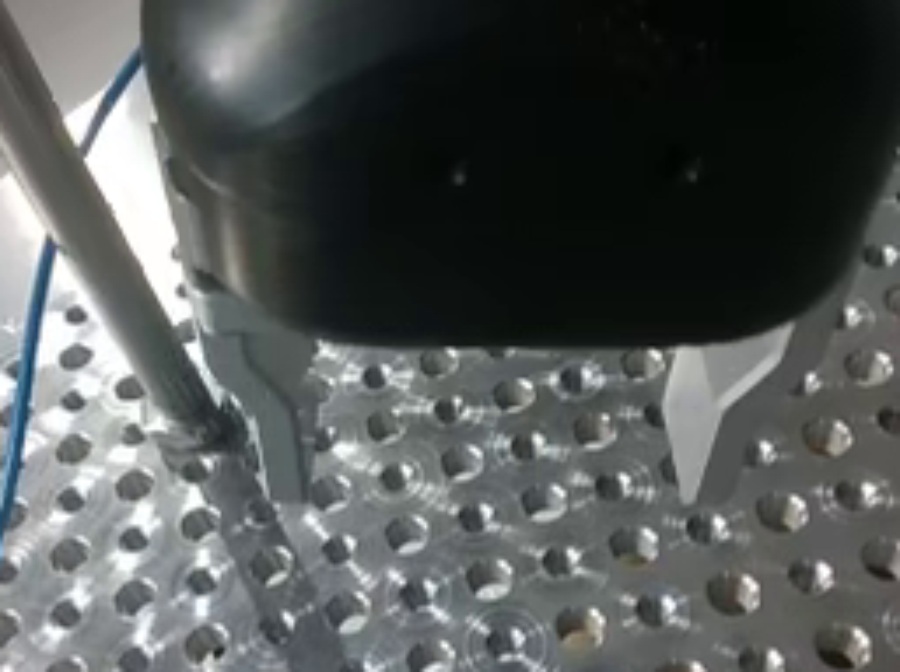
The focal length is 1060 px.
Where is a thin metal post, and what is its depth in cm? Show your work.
Location: (96, 243)
Opposite edges: (47, 225), (99, 197)
Apparent span = sqrt((99 - 47)**2 + (225 - 197)**2) = 59 px
Physical span ~ 1.0 cm
Distance from the camera = focal length * physical span / apparent span = 1060 * 1.0 / 59 = 18.0 cm
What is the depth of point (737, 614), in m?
0.194
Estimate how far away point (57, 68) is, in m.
0.341
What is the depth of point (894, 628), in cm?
18.7
